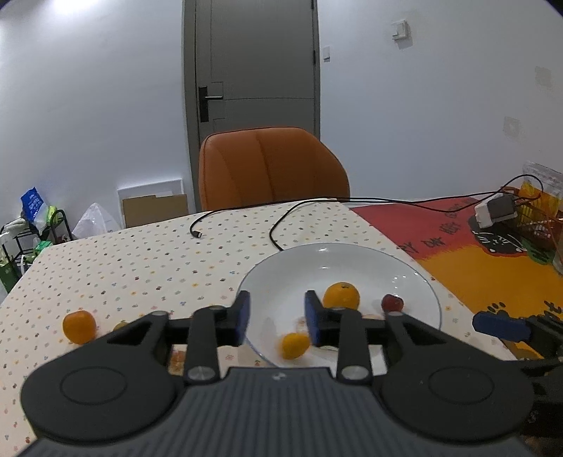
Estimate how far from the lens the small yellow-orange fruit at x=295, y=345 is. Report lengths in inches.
About 8.0 in.
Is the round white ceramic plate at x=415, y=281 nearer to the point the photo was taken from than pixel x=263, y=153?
Yes.
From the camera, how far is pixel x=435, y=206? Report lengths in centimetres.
About 56.4 cm.
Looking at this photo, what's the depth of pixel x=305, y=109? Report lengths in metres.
About 1.645 m.
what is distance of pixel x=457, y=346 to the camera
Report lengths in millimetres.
About 61 mm.
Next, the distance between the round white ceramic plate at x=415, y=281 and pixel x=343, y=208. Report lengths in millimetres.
About 303 mm.
